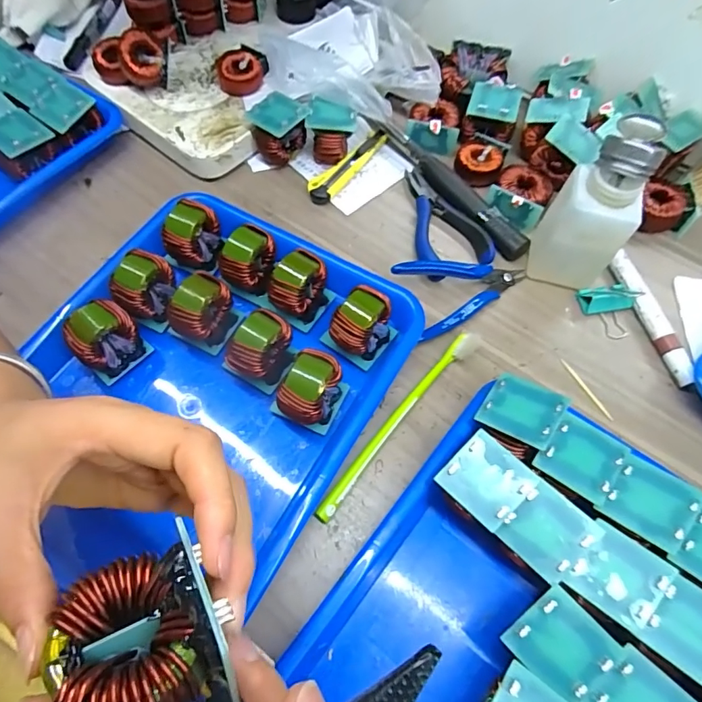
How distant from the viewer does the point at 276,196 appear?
45.9 centimetres

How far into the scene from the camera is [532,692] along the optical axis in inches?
8.93

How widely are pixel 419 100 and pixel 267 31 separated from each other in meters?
0.205

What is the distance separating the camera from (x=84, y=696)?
0.323 ft

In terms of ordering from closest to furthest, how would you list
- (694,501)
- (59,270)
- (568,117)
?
(694,501) → (59,270) → (568,117)

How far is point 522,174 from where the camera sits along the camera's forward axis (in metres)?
0.461

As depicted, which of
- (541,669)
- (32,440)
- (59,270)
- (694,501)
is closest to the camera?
(32,440)

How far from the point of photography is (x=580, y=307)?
0.417m

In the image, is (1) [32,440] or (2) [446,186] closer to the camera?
(1) [32,440]

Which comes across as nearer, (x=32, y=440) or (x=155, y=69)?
(x=32, y=440)

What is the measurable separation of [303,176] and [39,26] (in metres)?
0.358

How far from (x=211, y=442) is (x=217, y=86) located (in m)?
0.463

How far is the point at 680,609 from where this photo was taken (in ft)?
0.824

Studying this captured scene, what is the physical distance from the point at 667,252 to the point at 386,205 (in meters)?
0.267

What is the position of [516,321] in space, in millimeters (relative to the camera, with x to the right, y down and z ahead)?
(139, -22, 405)

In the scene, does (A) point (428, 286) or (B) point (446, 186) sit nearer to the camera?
(A) point (428, 286)

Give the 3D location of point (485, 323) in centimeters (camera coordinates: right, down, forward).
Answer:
(11.2, -2.0, 40.2)

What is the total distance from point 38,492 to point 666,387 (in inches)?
16.90

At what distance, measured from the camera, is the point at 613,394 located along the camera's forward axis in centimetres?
37.8

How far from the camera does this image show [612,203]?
1.179 feet

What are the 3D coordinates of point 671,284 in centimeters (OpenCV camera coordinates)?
(28.2, -5.4, 43.4)

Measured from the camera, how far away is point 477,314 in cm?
40.6

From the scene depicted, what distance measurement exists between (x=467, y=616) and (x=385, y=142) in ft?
1.450
